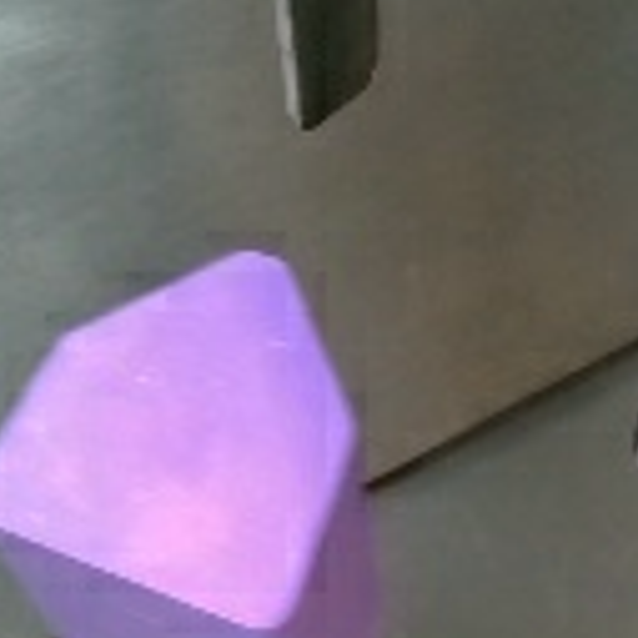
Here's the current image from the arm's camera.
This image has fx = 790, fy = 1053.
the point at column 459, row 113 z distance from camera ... 28 cm
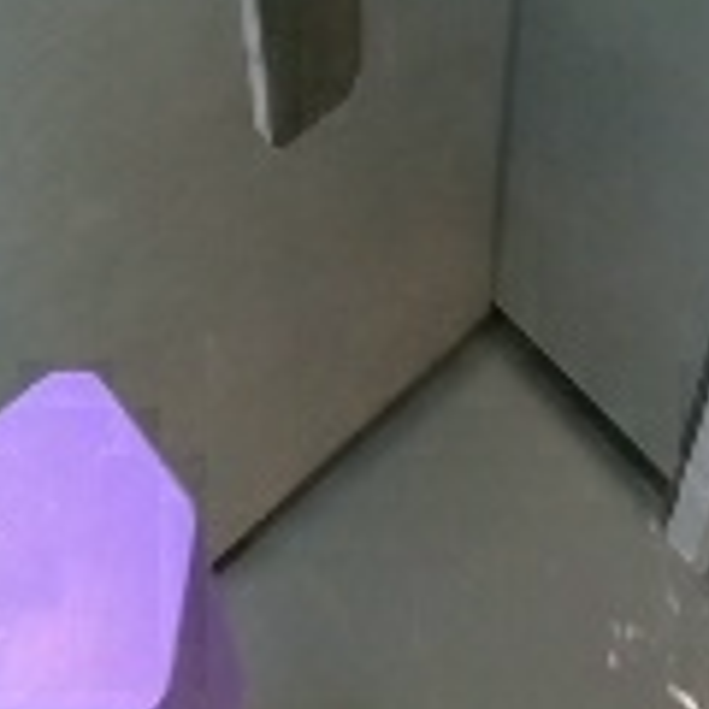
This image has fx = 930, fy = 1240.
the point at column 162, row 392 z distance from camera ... 31 cm
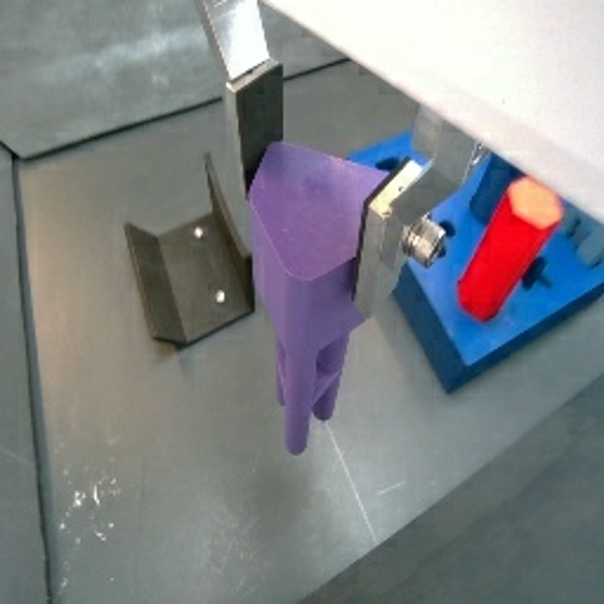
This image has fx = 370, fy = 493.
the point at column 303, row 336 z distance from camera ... 15 cm
